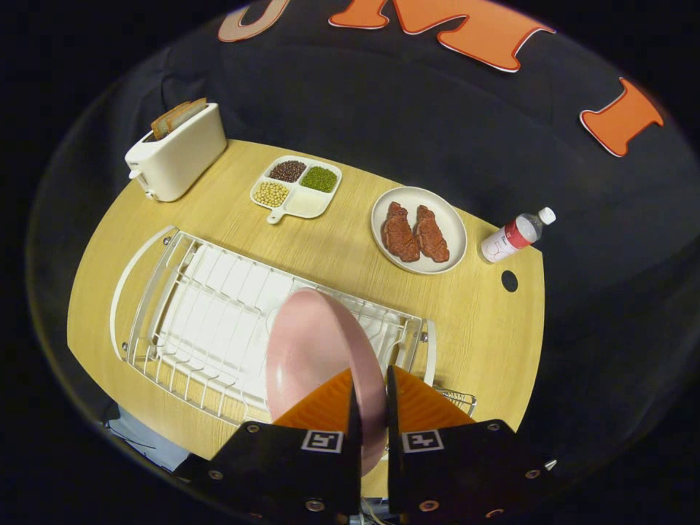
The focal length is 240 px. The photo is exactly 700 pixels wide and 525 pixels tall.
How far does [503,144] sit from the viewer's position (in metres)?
0.335

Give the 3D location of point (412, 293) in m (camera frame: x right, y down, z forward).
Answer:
(0.101, 0.058, 0.376)

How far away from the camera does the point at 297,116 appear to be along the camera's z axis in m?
0.450

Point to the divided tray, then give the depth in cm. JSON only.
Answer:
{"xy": [297, 191], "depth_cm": 41.5}

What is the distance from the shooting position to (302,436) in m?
0.063

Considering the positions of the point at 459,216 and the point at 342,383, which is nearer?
the point at 342,383

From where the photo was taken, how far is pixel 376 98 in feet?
1.160

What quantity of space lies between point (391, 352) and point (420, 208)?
1.010 feet

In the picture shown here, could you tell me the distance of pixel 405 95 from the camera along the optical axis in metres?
0.329

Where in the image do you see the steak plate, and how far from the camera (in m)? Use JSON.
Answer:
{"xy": [419, 230], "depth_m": 0.413}

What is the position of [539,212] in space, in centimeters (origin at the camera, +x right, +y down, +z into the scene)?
(30.4, -9.9, 28.9)

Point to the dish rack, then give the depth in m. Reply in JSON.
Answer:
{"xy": [192, 321], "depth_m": 0.298}

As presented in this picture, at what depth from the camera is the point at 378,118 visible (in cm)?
40.0

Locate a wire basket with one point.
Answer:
(458, 399)

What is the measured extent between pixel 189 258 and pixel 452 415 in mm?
411

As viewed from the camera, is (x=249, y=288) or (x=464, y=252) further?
(x=464, y=252)

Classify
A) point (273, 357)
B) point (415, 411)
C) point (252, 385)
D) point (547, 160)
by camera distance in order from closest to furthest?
point (415, 411)
point (273, 357)
point (252, 385)
point (547, 160)

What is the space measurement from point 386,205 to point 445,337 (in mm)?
290

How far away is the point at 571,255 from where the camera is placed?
1.558 ft

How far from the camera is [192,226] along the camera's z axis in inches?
14.37

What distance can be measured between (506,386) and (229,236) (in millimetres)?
596
